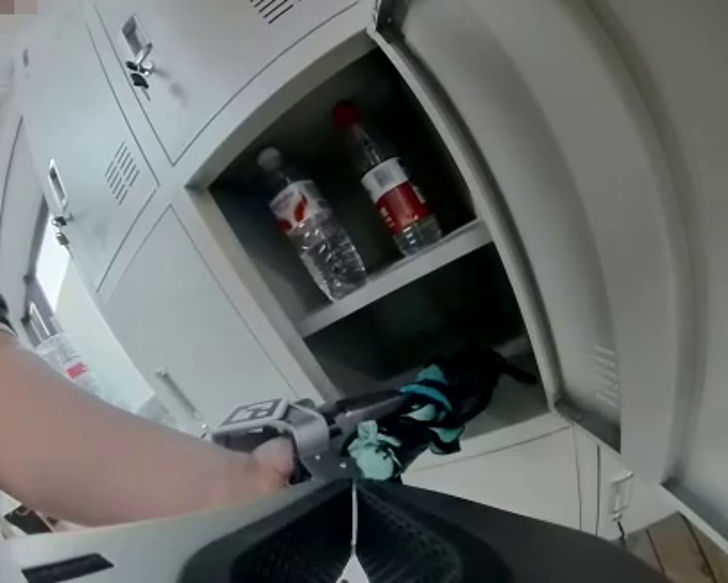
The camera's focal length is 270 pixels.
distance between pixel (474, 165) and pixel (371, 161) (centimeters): 17.3
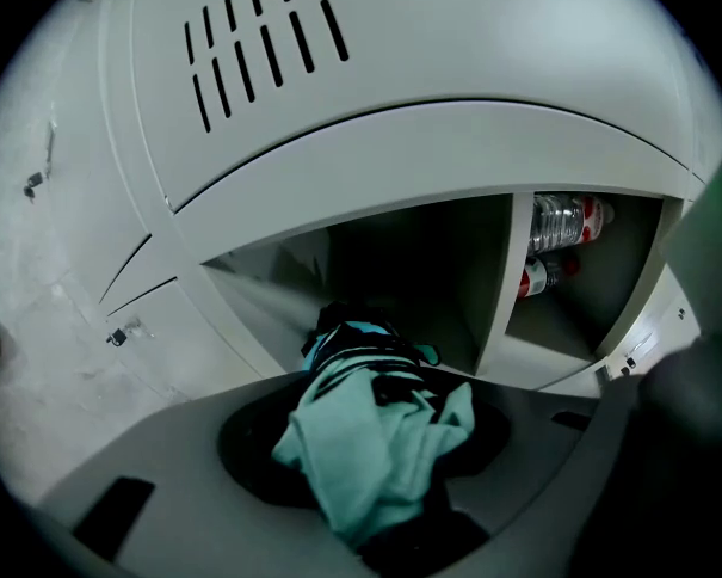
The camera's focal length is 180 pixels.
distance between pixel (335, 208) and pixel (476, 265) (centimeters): 20.5
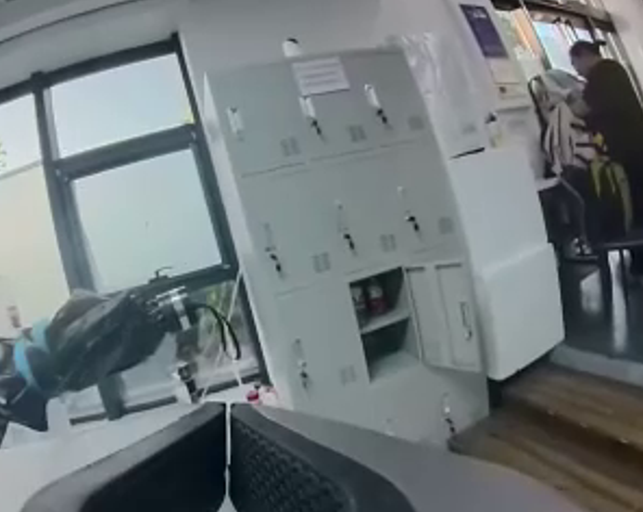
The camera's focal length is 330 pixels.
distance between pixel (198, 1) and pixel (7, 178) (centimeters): 157.6
